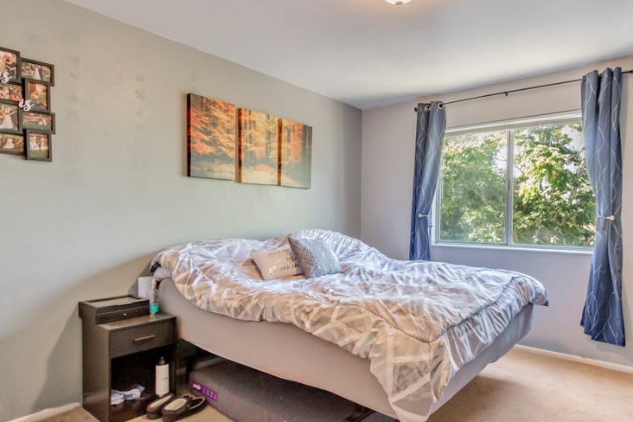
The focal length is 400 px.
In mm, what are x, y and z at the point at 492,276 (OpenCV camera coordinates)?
(1246, 461, 2794)

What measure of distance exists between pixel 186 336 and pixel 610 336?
3.21 m

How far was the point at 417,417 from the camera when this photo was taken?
1586 millimetres

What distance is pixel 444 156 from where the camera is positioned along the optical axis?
171 inches

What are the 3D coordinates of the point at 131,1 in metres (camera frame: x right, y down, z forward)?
(-1.11, -1.26, 2.48)

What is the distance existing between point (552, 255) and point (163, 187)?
3.31 m

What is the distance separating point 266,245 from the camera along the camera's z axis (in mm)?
3353

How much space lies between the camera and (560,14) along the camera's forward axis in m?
2.46

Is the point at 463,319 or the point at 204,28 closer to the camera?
the point at 463,319

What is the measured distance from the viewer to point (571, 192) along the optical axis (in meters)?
3.53

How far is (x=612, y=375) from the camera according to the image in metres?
3.00

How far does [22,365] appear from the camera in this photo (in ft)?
7.75

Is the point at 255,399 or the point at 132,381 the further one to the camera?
the point at 132,381

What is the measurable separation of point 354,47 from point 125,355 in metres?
2.64

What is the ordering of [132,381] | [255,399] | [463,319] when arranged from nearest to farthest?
[463,319] → [255,399] → [132,381]

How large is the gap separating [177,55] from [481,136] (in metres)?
2.94

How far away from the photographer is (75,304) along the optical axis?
256cm

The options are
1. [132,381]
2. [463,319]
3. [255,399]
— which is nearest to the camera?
[463,319]

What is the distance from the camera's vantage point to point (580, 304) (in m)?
3.35

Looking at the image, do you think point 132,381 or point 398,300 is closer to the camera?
point 398,300

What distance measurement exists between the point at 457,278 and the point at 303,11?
2042 mm

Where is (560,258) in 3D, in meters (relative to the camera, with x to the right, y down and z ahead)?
(2.16, 0.42, 3.47)

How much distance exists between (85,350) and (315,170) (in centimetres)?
255
